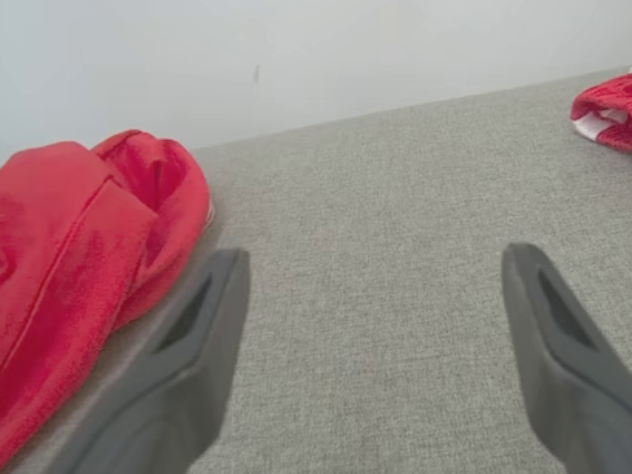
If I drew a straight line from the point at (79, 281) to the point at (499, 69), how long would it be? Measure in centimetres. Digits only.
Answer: 43.1
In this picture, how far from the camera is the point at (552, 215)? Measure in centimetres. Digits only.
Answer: 26.7
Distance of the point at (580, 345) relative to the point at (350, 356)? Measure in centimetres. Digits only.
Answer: 15.1
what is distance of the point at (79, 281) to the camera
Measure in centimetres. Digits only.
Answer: 25.4
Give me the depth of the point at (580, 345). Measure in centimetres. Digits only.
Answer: 8.4
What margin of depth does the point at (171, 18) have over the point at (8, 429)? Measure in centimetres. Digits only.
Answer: 34.0
